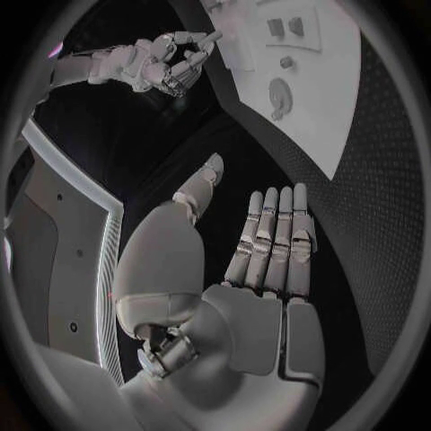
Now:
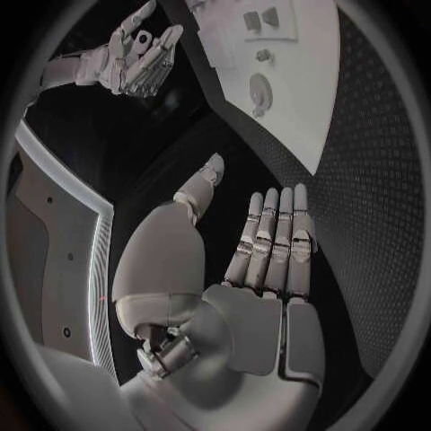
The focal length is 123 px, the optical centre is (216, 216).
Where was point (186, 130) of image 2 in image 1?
[196, 130]
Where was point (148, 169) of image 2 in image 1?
[158, 168]
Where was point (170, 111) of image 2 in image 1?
[179, 112]
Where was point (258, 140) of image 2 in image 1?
[273, 142]
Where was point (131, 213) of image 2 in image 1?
[141, 212]
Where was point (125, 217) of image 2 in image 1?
[135, 216]
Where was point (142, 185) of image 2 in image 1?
[152, 184]
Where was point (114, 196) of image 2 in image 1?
[124, 194]
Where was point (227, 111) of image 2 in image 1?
[241, 112]
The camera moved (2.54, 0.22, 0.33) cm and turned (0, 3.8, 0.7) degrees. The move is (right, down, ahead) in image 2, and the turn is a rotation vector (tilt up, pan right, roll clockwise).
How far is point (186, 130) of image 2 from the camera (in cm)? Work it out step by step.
Same point in image 1: (196, 130)
Lens distortion: too large to triangulate
Estimated depth ≈ 143.3 cm
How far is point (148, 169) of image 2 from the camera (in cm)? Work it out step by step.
Same point in image 1: (158, 168)
Lens distortion: too large to triangulate
Estimated depth ≈ 159.9 cm
